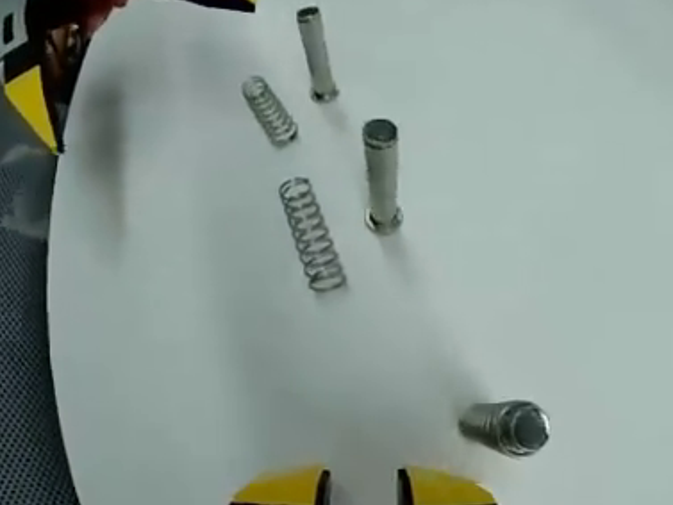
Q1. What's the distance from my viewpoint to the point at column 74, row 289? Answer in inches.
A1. 7.0 inches

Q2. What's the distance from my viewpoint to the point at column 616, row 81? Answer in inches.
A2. 8.0 inches

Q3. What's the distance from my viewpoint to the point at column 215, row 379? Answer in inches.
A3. 5.8 inches

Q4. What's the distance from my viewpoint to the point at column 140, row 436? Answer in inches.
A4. 5.5 inches

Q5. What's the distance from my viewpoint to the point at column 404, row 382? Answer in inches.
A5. 5.4 inches

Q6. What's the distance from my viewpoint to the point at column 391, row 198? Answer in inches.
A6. 5.8 inches

